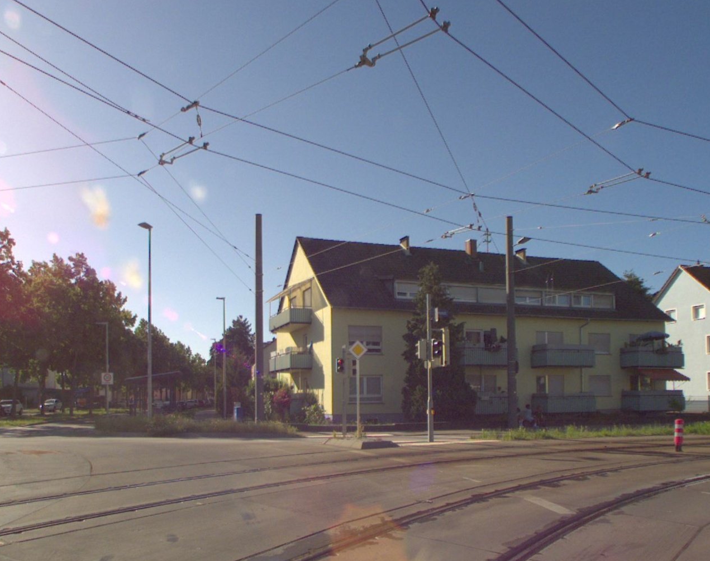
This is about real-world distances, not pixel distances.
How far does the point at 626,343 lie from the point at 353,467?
33.2m

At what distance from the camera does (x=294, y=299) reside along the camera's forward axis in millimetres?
37255

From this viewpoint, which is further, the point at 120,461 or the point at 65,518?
the point at 120,461

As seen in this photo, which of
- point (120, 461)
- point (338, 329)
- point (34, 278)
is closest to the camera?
point (120, 461)

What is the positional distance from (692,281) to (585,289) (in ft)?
51.4

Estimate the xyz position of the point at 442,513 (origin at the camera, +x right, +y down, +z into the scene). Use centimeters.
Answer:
(107, 284, 654)

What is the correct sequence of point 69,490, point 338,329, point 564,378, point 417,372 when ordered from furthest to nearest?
point 564,378, point 338,329, point 417,372, point 69,490

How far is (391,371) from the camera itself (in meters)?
31.2

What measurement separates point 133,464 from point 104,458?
1350 mm

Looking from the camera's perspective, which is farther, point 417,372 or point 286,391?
point 286,391

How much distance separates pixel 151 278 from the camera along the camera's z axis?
22.4 metres

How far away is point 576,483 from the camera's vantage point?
29.9 ft

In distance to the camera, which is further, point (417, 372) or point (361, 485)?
point (417, 372)

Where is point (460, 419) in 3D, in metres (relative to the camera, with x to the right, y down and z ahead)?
(5.04, 6.75, 26.82)

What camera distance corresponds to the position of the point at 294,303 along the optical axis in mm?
37159

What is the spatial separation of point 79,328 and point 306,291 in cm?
1857

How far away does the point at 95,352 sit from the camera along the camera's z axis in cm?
4670

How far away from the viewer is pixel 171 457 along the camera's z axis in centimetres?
1118

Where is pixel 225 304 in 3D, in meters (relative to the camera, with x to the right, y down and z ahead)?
(-9.44, 1.62, 38.39)

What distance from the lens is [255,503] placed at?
692 centimetres

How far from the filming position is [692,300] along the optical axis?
47908mm

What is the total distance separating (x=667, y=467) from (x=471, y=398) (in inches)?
626

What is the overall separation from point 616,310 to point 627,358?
3.17 meters
